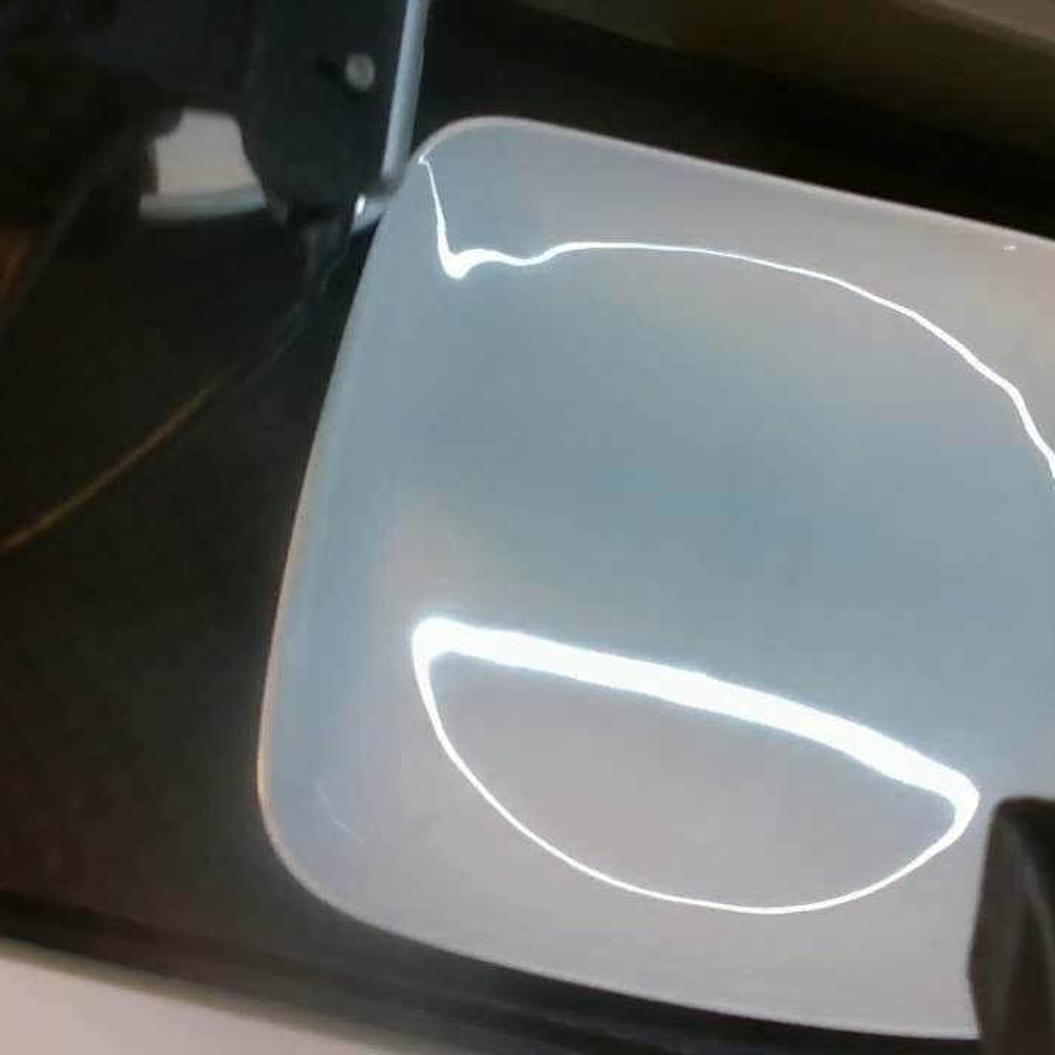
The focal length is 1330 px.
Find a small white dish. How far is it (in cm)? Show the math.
Pixel: (718, 602)
Opposite edges: (646, 996), (828, 191)
Span in the image = sqrt((828 - 646)^2 + (996 - 191)^2) = 825 px
True span ≈ 24.1 cm
Depth = focal length * true span / span in the image = 1330 * 24.1 / 825 = 38.9 cm
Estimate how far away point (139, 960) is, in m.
0.328
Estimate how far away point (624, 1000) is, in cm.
33.7
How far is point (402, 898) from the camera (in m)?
0.332
